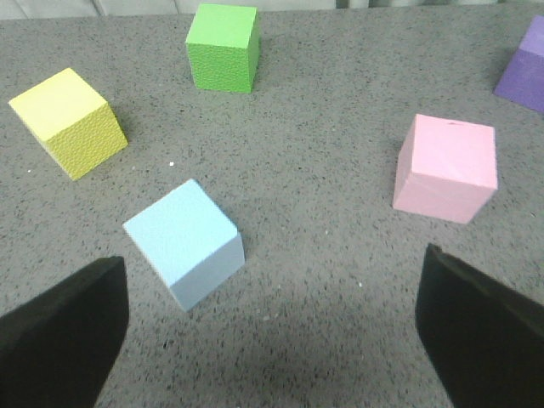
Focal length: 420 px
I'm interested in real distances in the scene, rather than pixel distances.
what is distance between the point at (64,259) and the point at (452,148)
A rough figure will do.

33 centimetres

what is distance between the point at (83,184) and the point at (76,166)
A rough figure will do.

2 centimetres

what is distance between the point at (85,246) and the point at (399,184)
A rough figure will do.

27 centimetres

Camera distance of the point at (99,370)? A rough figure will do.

8 centimetres

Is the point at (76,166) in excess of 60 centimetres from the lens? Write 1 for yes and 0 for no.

0

